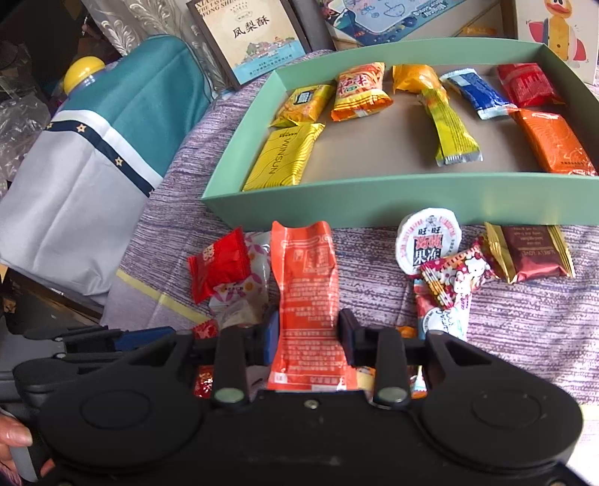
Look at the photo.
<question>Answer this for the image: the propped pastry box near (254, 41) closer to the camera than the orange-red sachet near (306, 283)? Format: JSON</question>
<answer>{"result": false}</answer>
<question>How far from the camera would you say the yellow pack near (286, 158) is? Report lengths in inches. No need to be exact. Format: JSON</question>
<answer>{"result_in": 10}</answer>
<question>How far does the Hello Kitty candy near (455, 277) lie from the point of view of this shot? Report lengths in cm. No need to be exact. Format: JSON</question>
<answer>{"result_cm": 16}</answer>
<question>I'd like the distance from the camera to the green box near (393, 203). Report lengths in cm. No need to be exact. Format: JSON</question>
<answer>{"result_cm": 18}</answer>
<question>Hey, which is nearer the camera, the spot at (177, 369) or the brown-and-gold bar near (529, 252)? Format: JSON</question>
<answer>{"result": "spot at (177, 369)"}</answer>
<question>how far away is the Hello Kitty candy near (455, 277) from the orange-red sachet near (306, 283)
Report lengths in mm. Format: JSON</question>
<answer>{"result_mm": 95}</answer>
